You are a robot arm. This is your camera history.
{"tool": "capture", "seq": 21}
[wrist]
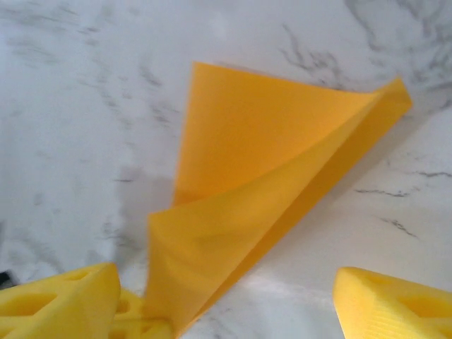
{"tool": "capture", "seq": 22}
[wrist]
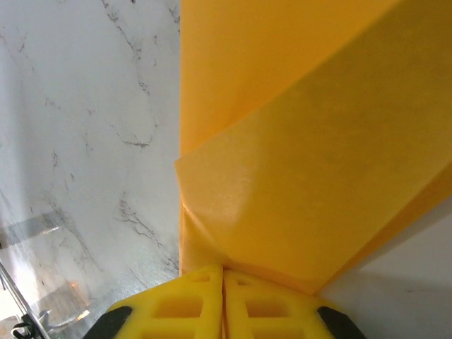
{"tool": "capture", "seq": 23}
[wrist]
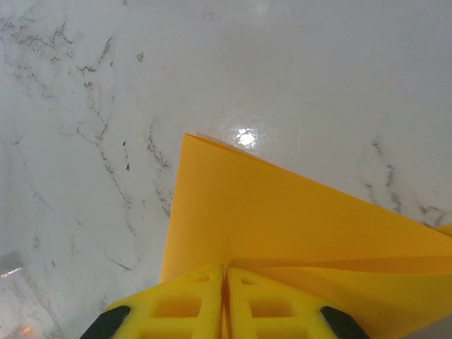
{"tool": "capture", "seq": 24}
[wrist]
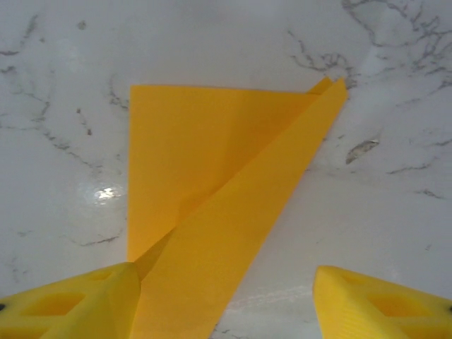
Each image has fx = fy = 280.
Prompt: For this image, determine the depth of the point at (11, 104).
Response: 123 millimeters

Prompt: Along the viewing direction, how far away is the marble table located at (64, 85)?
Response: 120 millimeters

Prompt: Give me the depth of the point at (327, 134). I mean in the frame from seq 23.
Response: 69 millimeters

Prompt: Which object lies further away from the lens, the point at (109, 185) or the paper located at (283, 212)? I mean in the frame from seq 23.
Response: The point at (109, 185)

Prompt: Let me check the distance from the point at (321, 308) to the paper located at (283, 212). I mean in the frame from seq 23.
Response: 25 millimeters

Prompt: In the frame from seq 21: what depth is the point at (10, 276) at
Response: 172 millimeters

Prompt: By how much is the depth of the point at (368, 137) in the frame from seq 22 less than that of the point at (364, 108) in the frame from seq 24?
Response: 59 millimeters

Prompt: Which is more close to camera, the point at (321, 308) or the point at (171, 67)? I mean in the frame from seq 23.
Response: The point at (321, 308)

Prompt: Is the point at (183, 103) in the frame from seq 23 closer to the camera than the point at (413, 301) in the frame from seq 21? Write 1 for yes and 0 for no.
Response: 0

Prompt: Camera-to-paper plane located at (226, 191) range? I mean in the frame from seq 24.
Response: 112 millimeters

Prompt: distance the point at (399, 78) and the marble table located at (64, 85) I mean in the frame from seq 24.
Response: 139 millimeters

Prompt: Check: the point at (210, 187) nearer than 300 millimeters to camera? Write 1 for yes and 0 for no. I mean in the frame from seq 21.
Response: 1

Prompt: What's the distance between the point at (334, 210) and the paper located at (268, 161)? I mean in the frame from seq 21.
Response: 33 millimeters

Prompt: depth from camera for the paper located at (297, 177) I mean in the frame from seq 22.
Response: 62 millimeters

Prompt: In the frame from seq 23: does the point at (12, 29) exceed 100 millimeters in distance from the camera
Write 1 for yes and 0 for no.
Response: 1

